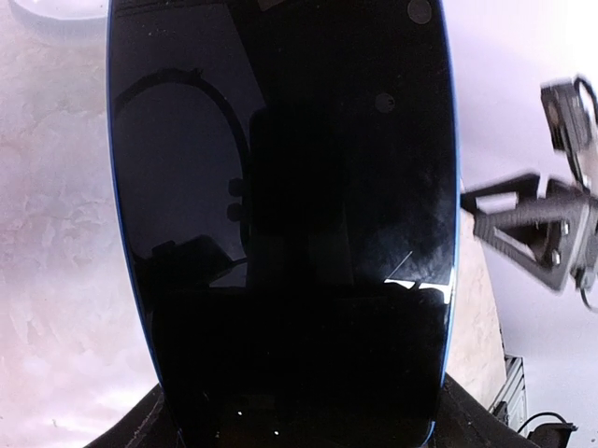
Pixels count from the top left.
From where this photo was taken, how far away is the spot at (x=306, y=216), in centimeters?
6.4 centimeters.
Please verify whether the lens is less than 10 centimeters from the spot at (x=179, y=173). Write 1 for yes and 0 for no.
1
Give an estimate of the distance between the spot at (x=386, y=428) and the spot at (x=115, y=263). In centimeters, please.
17.9 centimeters.
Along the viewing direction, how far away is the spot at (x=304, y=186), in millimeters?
63 millimeters.
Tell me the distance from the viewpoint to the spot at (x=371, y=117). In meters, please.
0.061 meters.
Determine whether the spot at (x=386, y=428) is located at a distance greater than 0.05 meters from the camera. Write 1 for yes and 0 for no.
1
